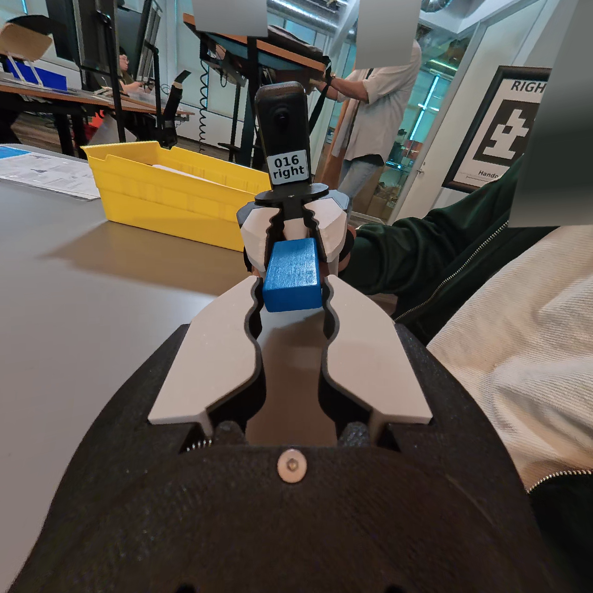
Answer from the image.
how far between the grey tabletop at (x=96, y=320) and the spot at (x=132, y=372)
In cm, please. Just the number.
7
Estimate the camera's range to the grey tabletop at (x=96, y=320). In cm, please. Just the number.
23
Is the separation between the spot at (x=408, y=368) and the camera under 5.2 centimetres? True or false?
false
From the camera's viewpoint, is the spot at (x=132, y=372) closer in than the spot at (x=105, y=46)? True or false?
true
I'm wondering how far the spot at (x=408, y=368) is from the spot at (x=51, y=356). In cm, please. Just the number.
26
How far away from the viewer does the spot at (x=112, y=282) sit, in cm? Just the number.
28
